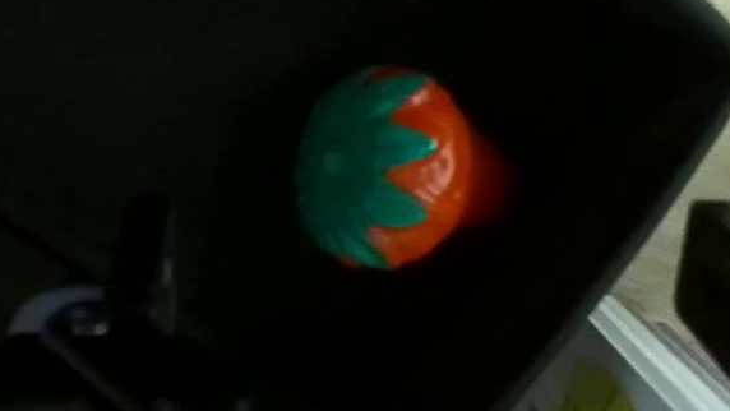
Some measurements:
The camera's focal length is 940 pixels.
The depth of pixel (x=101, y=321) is 4.5 inches.
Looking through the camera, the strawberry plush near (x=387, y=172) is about 7.9 inches away.
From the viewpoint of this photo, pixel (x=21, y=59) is 9.0 inches away.
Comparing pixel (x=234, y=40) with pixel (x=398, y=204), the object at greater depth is pixel (x=234, y=40).
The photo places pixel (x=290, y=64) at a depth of 9.4 inches.
